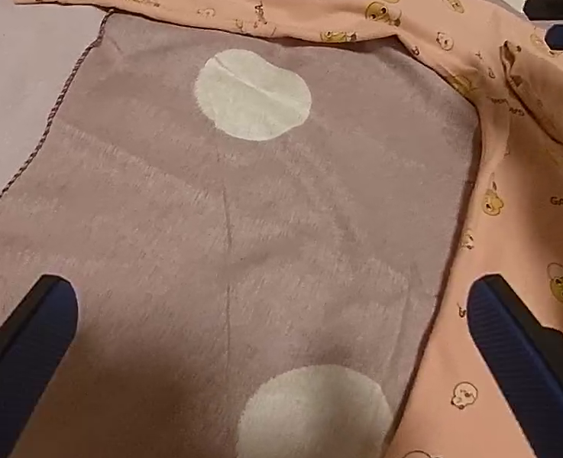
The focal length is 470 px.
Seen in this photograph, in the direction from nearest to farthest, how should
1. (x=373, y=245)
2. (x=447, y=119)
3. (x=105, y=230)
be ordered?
(x=105, y=230) < (x=373, y=245) < (x=447, y=119)

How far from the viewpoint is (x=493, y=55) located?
12.49 inches

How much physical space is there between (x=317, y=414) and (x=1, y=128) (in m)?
0.199

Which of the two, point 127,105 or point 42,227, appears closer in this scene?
point 42,227

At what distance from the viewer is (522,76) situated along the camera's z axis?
0.294 meters

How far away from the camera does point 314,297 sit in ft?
0.660

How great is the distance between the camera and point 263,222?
0.702ft

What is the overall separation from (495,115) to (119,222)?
23.1 centimetres

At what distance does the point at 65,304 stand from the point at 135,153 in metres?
0.127

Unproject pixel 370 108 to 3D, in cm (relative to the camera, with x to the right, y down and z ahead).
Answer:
(5.2, -6.9, 26.3)

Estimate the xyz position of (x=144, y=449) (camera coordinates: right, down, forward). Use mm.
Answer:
(-50, 85, 158)

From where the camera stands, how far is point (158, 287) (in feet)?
0.621

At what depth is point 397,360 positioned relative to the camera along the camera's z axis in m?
0.193

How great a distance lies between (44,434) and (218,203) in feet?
0.418

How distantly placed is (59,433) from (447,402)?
15.5cm

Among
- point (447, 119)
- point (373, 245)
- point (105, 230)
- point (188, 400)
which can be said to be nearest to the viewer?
point (188, 400)

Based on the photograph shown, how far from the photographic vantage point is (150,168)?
21.4 centimetres

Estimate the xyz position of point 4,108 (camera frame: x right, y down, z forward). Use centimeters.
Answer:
(-14.6, -5.8, 21.0)

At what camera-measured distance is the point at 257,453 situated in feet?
0.546

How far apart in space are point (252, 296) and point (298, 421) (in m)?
0.056

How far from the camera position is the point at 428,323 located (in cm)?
20.4

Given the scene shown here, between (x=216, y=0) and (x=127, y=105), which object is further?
(x=216, y=0)

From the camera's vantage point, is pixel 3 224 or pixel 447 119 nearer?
pixel 3 224
